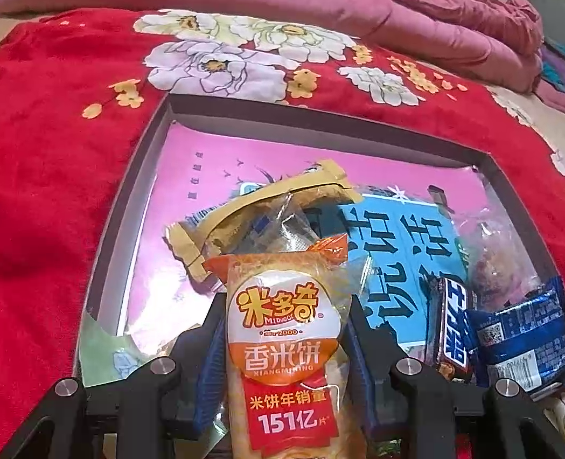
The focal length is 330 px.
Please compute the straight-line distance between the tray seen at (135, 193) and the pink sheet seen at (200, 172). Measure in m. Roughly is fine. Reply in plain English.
Around 0.05 meters, point to point.

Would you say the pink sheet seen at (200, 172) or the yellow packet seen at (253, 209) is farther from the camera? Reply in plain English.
The pink sheet is more distant.

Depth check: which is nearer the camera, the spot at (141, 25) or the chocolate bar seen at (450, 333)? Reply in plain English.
The chocolate bar seen at (450, 333), it seems.

